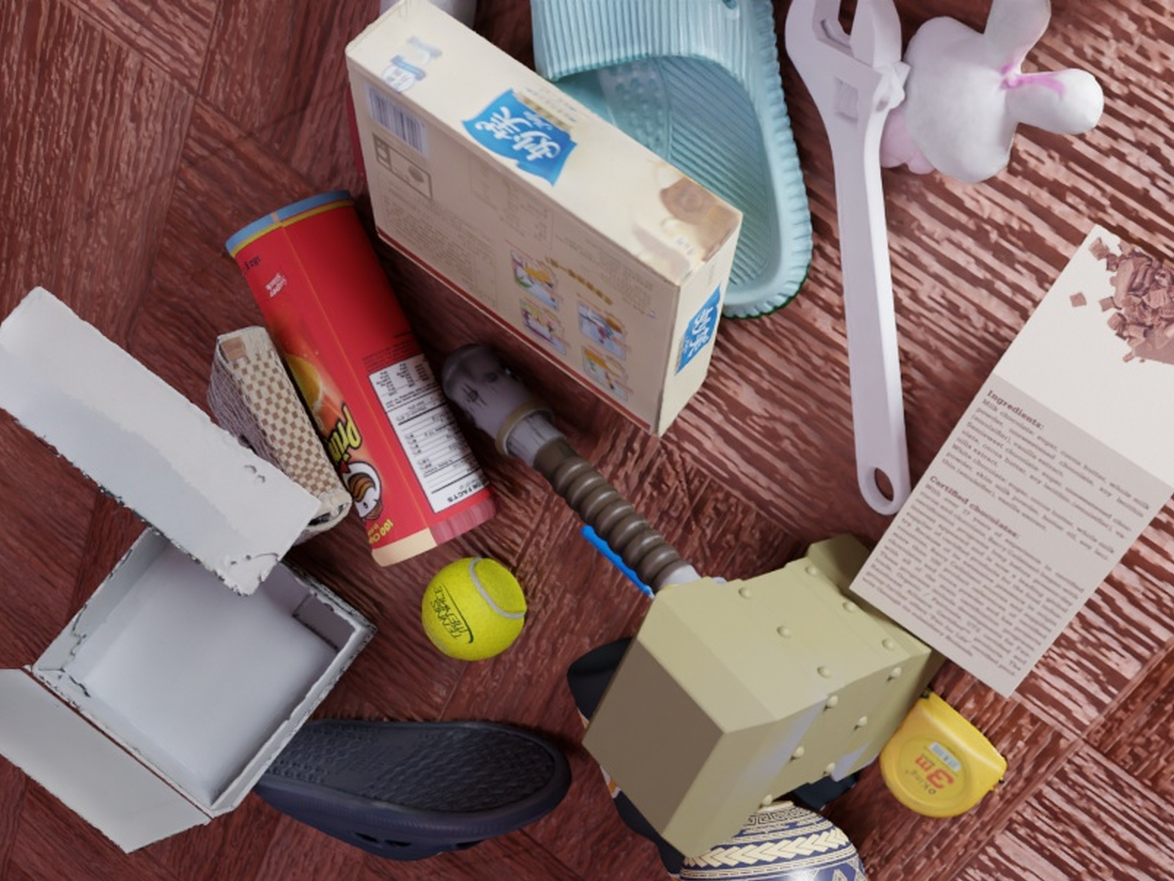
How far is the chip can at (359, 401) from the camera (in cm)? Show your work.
Edge pixels: (283, 207), (445, 543)
Real size parallel to the image plane ≈ 22.8 cm
Apparent size = sqrt((445 - 283)^2 + (543 - 207)^2) = 373 px
Focal length ≈ 1340 px
Depth = focal length * real size / apparent size = 1340 * 22.8 / 373 = 81.9 cm
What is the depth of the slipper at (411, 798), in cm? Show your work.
Edge pixels: (254, 785), (568, 789)
Real size parallel to the image plane ≈ 21.9 cm
Apparent size = sqrt((568 - 254)^2 + (789 - 785)^2) = 314 px
Depth = focal length * real size / apparent size = 1340 * 21.9 / 314 = 93.5 cm
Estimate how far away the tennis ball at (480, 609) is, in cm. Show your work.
Edge pixels: (421, 609), (527, 609)
Real size parallel to the image plane ≈ 6.8 cm
Apparent size = 527 - 421 = 106 px
Depth = focal length * real size / apparent size = 1340 * 6.8 / 106 = 86.0 cm
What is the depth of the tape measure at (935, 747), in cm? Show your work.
Edge pixels: (906, 715), (993, 790)
Real size parallel to the image plane ≈ 6.5 cm
Apparent size = sqrt((993 - 906)^2 + (790 - 715)^2) = 115 px
Depth = focal length * real size / apparent size = 1340 * 6.5 / 115 = 75.7 cm
